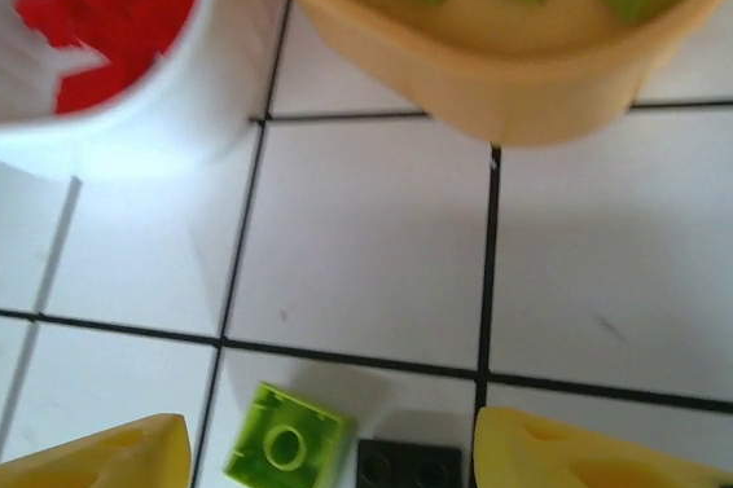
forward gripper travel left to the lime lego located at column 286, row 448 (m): 0.05
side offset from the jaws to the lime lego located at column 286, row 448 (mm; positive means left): +12
